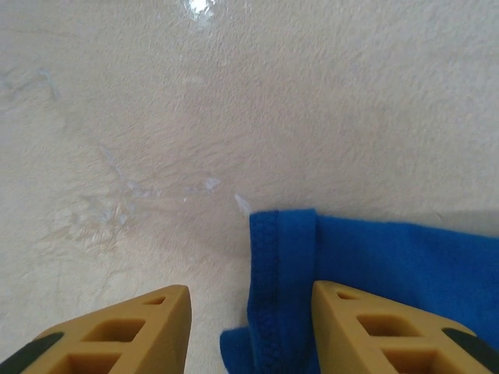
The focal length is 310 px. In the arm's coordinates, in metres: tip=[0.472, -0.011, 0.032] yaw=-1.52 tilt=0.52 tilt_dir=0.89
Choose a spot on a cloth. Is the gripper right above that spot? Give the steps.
Cloth: pixel (440, 272)
Spot straight below the gripper: (253, 290)
Gap right in the picture ~ 0.052 m
Gap up in the picture ~ 0.013 m
Picture right, in the arm's axes = (cos(yaw), sin(yaw)) = (cos(-1.52), sin(-1.52)) = (0.051, -0.999)
Picture up, in the arm's axes = (-sin(yaw), cos(yaw)) = (0.999, 0.051)
Move = gap right * picture right + gap up * picture up = 0.052 * (0.051, -0.999) + 0.013 * (0.999, 0.051) = (0.016, -0.051) m
Target = tip + move = (0.472, -0.011) + (0.016, -0.051) = (0.488, -0.062) m
Length of the move = sqrt(0.016**2 + (-0.051)**2) = 0.053 m
Lined up (within 0.02 m)? 0.053 >= 0.02, so no
